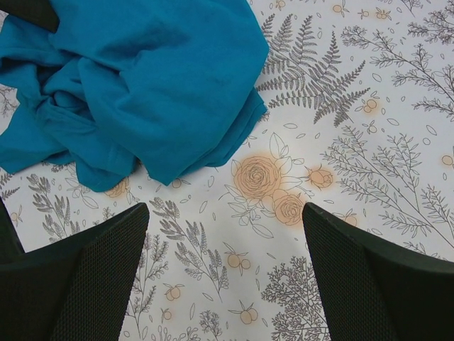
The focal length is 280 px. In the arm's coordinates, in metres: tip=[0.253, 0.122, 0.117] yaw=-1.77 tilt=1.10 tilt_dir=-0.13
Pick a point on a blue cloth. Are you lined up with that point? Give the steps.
Blue cloth: pixel (147, 81)
Where the gripper would land if lowered straight down: (242, 220)
Error right in the image ≈ -0.060 m
Error up in the image ≈ 0.093 m
Image right, in the arm's axes = (cos(yaw), sin(yaw)) = (cos(-1.77), sin(-1.77)) = (-0.198, -0.980)
Image up, in the arm's axes = (-sin(yaw), cos(yaw)) = (0.980, -0.198)
Move = error right × image right + error up × image up = -0.060 × (-0.198, -0.980) + 0.093 × (0.980, -0.198) = (0.103, 0.040) m
New position = tip + move = (0.253, 0.122) + (0.103, 0.040) = (0.356, 0.162) m
Length of the move = √(0.103² + 0.040²) = 0.110 m
Lined up (within 0.02 m)? 0.110 ≥ 0.02, so no
